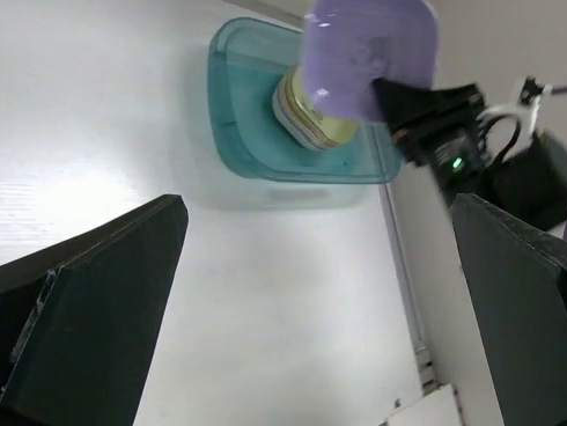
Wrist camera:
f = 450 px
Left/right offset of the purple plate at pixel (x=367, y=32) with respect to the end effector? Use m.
right 0.043
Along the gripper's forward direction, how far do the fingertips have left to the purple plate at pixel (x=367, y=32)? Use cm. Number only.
34.8
